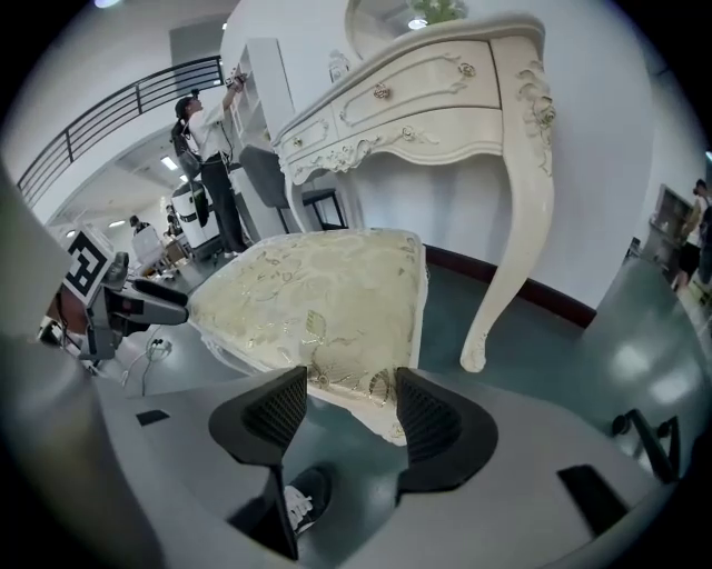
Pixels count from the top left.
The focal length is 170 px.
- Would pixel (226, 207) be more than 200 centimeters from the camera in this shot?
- No.
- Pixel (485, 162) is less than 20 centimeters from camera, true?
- No.
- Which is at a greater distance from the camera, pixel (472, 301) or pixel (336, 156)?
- Pixel (472, 301).
